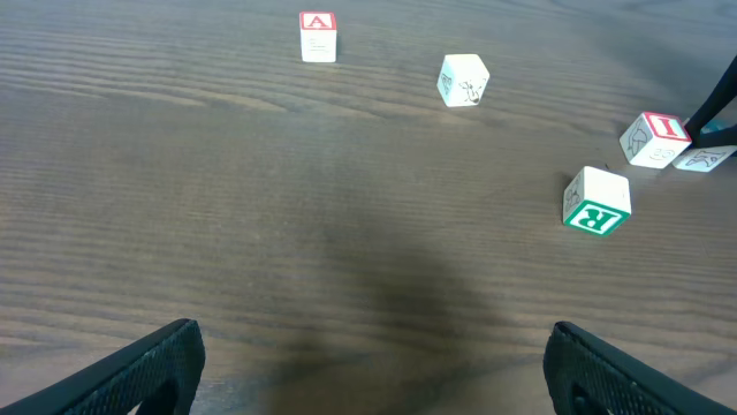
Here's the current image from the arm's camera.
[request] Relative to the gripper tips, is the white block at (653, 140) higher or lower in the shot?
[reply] Higher
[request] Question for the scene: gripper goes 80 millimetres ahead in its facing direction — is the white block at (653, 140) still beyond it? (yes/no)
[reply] Yes
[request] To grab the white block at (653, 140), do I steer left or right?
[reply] Right
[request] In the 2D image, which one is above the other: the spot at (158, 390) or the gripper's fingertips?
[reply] The gripper's fingertips
